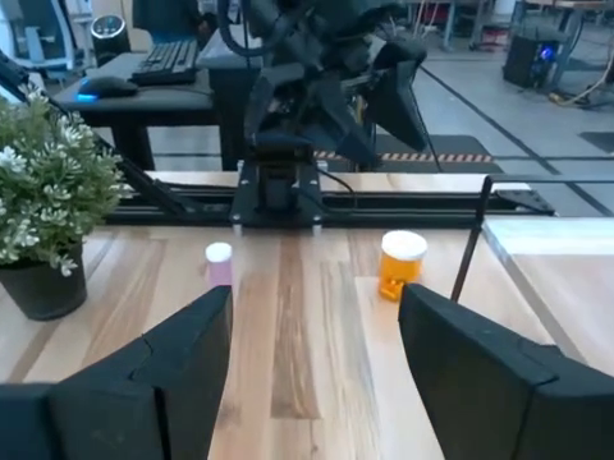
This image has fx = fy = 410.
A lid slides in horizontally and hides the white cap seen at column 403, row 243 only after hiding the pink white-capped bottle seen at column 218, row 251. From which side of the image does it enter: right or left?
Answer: Left.
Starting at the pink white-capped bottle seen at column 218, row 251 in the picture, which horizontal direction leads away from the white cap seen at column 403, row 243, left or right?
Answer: Left.
